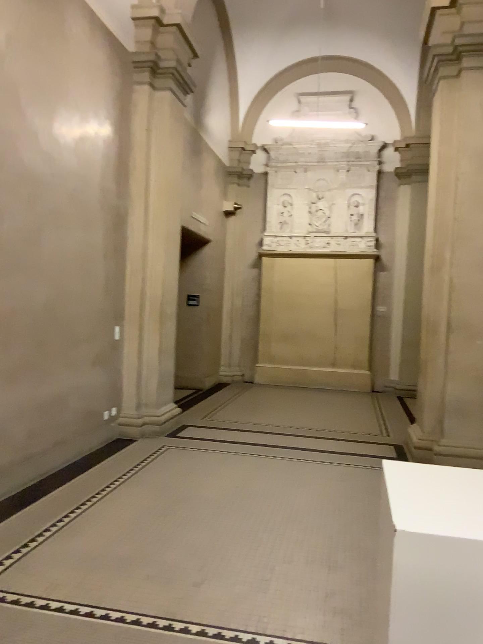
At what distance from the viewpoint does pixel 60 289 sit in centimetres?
466

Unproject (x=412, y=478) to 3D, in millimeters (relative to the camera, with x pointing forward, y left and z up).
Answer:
(1643, -523, -485)

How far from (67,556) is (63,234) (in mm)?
2706

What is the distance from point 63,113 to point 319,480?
3.89 m

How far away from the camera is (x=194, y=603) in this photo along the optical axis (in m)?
2.65

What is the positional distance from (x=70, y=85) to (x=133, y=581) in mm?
4132

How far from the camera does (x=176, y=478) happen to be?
14.9 feet

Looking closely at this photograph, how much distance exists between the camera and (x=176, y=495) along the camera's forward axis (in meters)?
4.12

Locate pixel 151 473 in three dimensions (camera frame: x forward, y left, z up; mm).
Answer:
(4633, 794, -1325)

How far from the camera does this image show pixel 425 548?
1.25 meters

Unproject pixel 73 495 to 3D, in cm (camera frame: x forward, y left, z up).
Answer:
(405, 129, -133)

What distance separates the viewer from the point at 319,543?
3367 mm

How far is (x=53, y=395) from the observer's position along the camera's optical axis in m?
4.59

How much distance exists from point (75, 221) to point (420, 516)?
4316mm

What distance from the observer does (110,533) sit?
342 centimetres

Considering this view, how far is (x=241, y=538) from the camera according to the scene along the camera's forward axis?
134 inches

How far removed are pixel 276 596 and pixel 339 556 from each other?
2.01 ft
